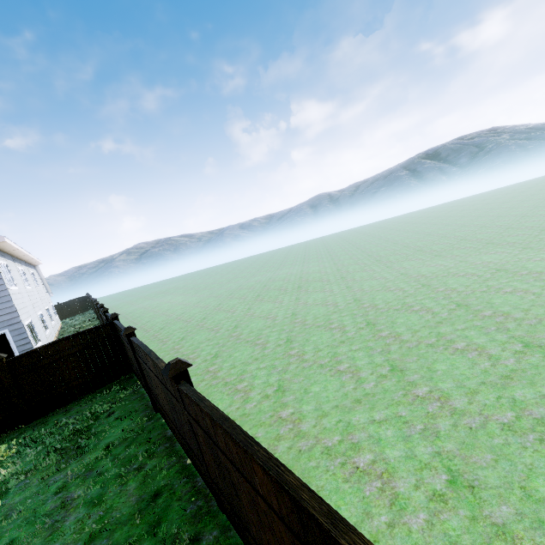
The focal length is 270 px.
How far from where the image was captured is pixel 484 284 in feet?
29.2

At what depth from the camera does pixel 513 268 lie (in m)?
9.70

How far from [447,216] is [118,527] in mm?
33735

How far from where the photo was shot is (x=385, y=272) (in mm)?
14148

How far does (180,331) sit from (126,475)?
861cm

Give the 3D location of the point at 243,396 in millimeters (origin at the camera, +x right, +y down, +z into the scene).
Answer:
(-691, 2904, 6437)

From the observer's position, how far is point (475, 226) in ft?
65.0

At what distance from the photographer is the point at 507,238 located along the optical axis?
566 inches

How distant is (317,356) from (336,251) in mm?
21023

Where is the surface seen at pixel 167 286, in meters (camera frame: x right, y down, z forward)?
(-15.43, 2.06, 40.30)

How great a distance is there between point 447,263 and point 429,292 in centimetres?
429

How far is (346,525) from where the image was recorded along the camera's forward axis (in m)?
1.34

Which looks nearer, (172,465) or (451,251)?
(172,465)

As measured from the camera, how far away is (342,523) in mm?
1355

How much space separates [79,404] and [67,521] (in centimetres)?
494

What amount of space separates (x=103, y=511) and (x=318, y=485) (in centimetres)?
345

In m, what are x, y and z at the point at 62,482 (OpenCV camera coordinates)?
(-4.06, 4.06, 5.28)

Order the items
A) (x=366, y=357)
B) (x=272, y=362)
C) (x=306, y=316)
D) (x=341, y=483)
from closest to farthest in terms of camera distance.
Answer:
(x=341, y=483) < (x=366, y=357) < (x=272, y=362) < (x=306, y=316)

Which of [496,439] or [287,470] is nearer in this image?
[287,470]

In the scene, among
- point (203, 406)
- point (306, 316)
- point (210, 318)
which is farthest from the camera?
point (210, 318)

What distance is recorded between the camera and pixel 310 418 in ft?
16.7

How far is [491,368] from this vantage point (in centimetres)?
505

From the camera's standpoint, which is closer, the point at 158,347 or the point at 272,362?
the point at 272,362
